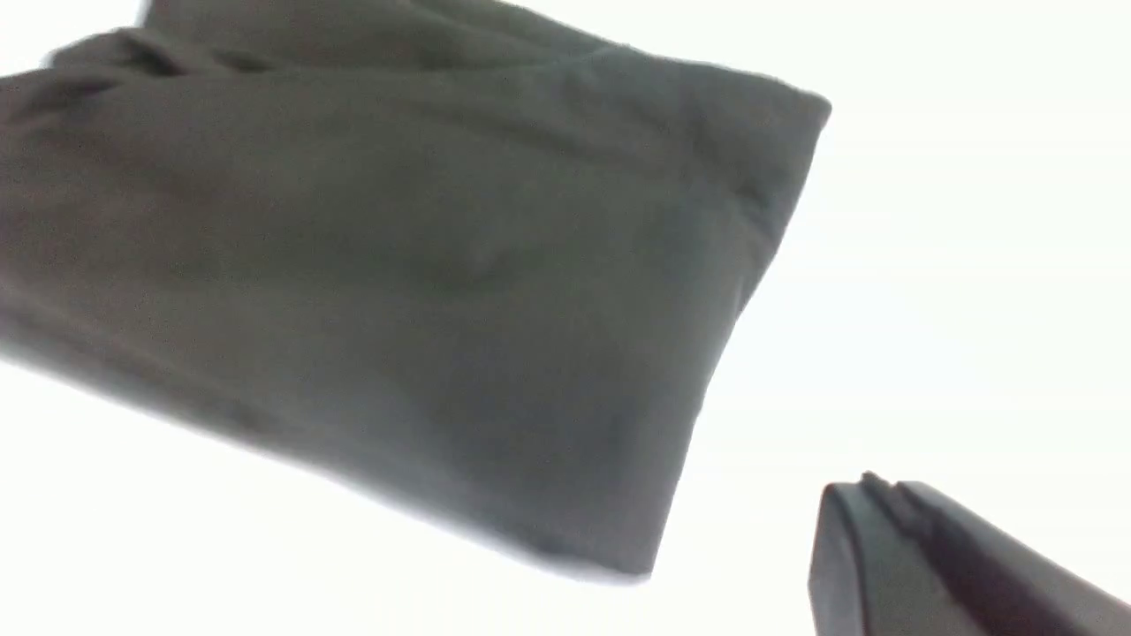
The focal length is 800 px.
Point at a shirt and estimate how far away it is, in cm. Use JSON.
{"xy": [398, 265], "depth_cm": 31.9}
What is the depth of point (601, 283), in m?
0.312
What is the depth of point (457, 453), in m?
0.299
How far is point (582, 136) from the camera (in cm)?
34.9
